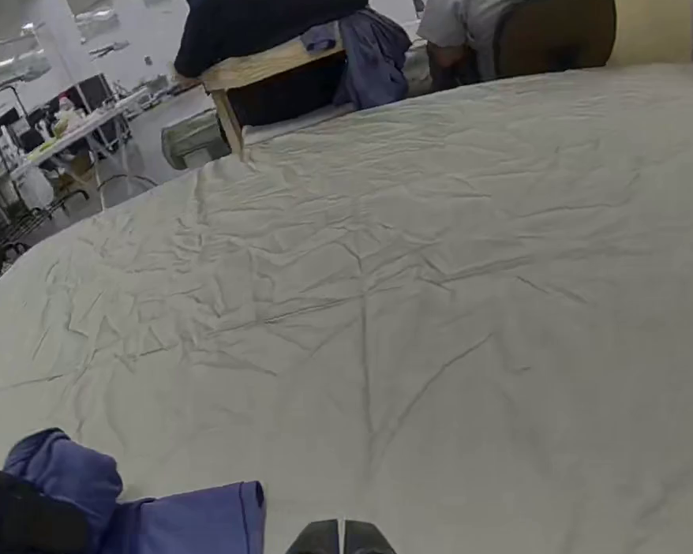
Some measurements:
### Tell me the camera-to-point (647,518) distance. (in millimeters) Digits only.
190

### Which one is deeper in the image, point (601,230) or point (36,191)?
point (36,191)

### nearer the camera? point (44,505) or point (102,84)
point (44,505)

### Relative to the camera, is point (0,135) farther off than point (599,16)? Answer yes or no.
yes

